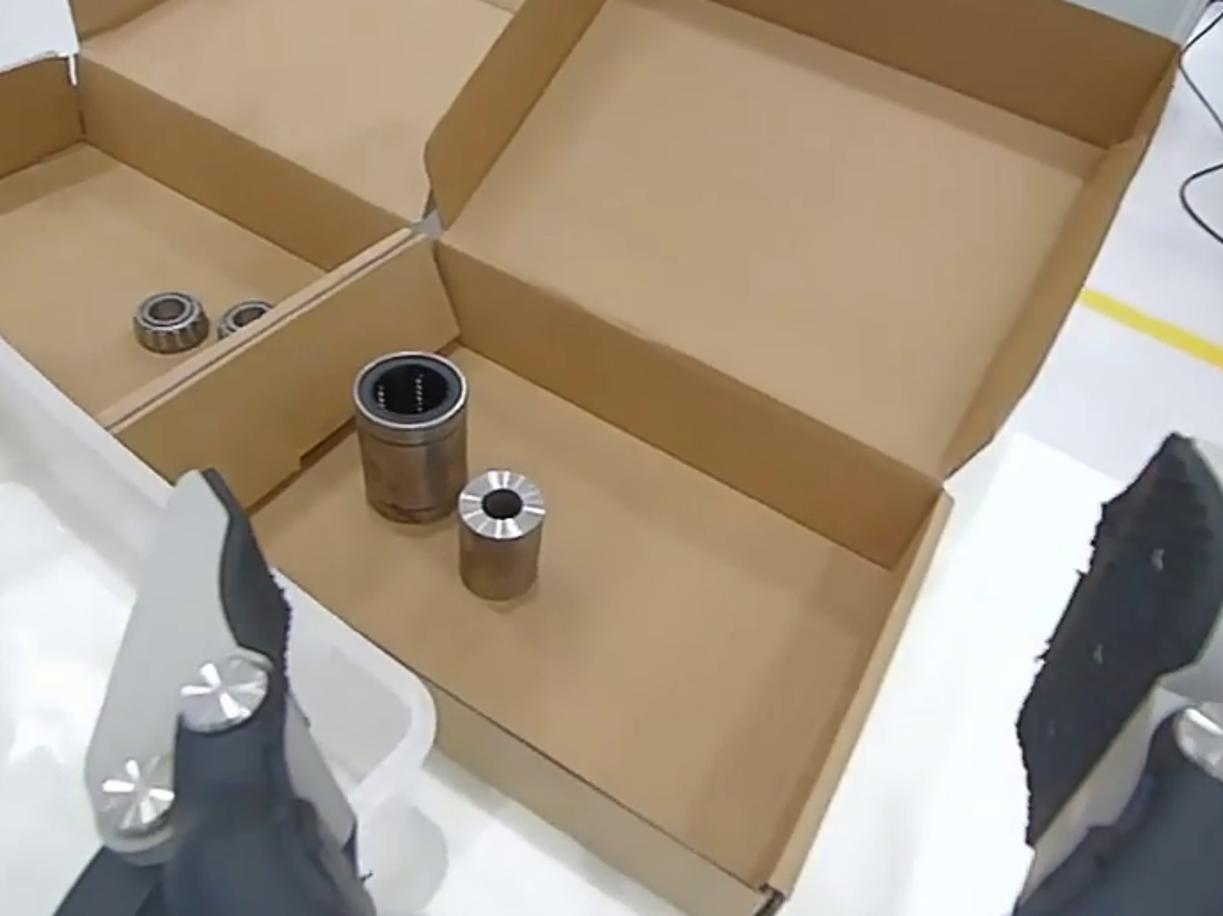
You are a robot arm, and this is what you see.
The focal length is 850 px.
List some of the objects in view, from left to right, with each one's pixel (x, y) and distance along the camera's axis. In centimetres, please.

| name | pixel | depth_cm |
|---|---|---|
| metal bearing | [167, 322] | 46.5 |
| metal cylinder | [410, 409] | 40.9 |
| metal cylinder | [501, 513] | 38.8 |

